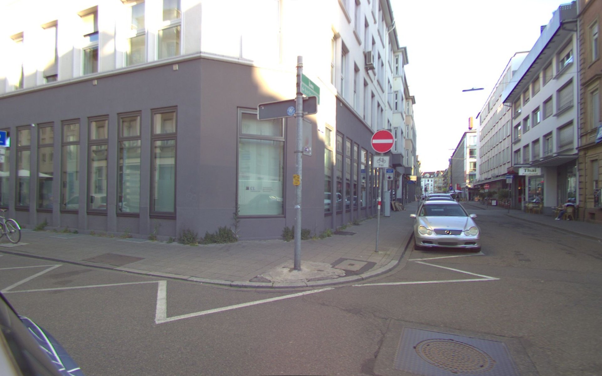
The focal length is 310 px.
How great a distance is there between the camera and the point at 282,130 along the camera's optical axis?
9.99m

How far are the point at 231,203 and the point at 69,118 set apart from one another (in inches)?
276

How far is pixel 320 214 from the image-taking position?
400 inches

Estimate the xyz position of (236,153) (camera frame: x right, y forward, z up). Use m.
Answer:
(-1.71, 9.02, 0.94)

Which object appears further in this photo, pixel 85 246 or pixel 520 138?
pixel 520 138

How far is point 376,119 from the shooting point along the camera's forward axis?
20.4 metres

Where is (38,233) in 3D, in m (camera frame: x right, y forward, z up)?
(-8.98, 10.91, -1.58)

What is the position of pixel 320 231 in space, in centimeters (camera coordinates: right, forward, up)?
(79, 1022, -140)

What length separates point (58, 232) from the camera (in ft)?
36.1

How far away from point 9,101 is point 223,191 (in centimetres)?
1061

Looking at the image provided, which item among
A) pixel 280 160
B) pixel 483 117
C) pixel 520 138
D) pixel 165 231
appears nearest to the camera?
pixel 165 231

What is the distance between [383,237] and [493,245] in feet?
10.9

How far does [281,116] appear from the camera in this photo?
658 cm

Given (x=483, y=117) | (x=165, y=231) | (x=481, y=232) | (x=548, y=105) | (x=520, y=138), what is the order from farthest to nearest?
(x=483, y=117) → (x=520, y=138) → (x=548, y=105) → (x=165, y=231) → (x=481, y=232)

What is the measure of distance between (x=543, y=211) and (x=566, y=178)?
306 cm

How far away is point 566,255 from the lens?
8.35 m

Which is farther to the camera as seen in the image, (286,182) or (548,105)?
(548,105)

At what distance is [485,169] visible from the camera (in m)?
54.3

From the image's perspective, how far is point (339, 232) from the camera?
11944 mm

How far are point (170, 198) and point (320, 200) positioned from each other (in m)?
4.64

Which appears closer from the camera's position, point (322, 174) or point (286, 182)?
point (286, 182)

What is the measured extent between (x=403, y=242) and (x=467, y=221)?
208 centimetres

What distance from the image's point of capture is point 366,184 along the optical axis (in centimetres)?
1770
